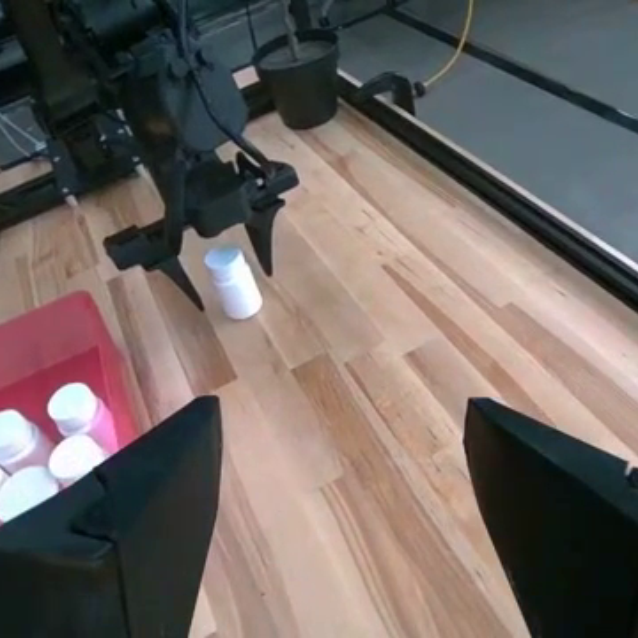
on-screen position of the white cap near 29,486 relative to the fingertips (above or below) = Below.
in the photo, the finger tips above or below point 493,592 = Above.
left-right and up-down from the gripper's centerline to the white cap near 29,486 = Left by 204 mm, down by 202 mm.
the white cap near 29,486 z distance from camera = 411 mm.
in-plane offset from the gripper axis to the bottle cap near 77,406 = Left by 184 mm, down by 167 mm.
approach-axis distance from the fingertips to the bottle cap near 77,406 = 302 mm.
